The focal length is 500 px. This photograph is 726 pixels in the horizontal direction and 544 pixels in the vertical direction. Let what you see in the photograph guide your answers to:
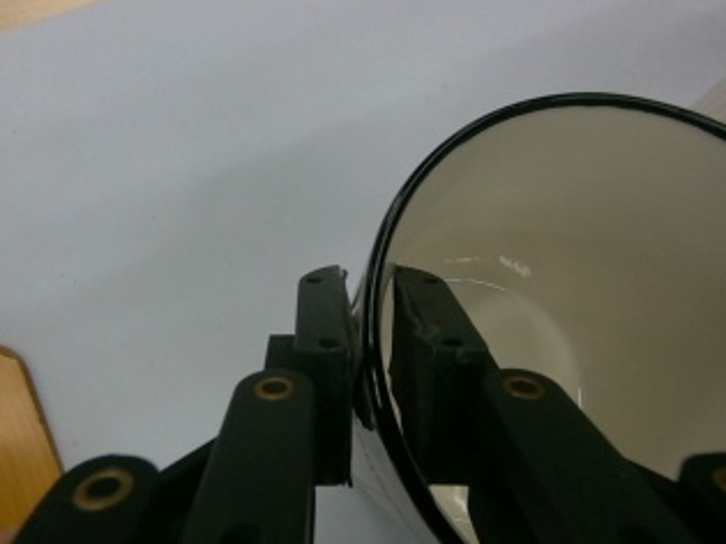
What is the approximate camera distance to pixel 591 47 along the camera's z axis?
0.23 m

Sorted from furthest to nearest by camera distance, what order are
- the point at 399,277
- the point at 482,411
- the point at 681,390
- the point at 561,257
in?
the point at 561,257, the point at 681,390, the point at 399,277, the point at 482,411

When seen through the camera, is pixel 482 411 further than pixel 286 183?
No

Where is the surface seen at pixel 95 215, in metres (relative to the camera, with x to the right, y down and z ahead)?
(-0.093, -0.020, 0.166)

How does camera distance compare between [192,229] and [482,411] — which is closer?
[482,411]

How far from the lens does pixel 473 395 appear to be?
0.07m

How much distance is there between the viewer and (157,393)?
5.99 inches

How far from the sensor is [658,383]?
0.475 ft

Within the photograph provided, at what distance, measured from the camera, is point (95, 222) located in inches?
6.53

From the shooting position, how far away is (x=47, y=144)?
0.17 m

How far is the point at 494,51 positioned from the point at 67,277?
0.621 ft

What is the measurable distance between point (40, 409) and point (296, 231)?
0.323ft

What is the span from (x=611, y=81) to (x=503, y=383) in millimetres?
198

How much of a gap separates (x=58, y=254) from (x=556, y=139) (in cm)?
15.5

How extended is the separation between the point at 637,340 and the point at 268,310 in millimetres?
113

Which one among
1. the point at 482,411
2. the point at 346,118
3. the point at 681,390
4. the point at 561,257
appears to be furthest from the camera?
the point at 346,118

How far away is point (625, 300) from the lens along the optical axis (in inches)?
6.11

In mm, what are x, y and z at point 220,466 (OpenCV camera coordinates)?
(-16, 22, 55)

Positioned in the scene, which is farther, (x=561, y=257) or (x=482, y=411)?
(x=561, y=257)

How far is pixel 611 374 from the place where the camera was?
16.1cm

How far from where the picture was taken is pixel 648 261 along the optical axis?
0.14 meters

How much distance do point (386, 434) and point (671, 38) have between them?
243mm

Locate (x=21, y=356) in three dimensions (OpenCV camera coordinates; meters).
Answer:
(-0.108, 0.027, 0.149)
